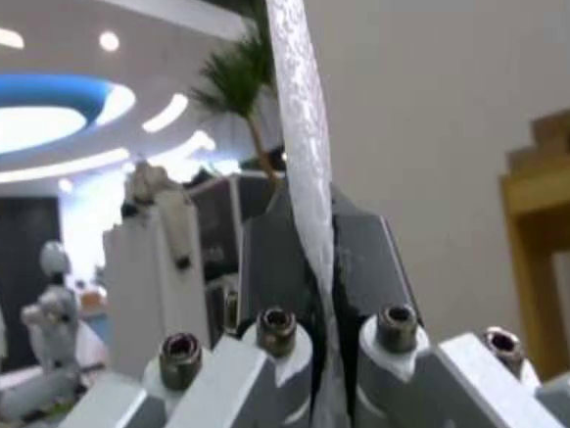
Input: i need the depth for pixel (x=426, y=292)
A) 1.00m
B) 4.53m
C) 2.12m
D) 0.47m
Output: C) 2.12m
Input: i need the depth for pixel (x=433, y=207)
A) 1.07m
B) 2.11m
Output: B) 2.11m
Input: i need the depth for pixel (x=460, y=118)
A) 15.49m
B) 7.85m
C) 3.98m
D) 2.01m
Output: D) 2.01m
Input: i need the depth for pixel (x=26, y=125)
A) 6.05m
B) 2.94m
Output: A) 6.05m
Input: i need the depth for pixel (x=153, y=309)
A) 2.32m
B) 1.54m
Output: A) 2.32m
